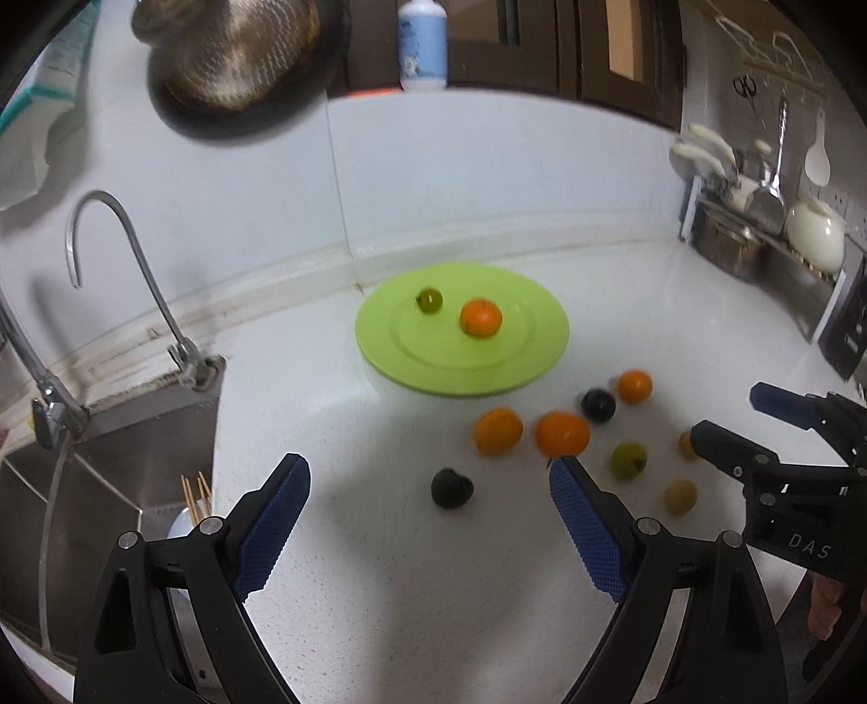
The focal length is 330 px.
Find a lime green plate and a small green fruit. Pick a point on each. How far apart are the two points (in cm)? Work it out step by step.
Lime green plate: pixel (531, 352), depth ≈ 29.8 cm
Small green fruit: pixel (428, 299), depth ≈ 35.1 cm
Gap across the image ≈ 11.2 cm
Depth gap = 35.1 − 29.8 = 5.3 cm
Straight-line distance = √(gap across the image² + depth gap²) = √(11.2² + 5.3²) = 12.4 cm
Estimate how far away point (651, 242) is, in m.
0.537
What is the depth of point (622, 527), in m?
0.067
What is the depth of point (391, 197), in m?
0.370
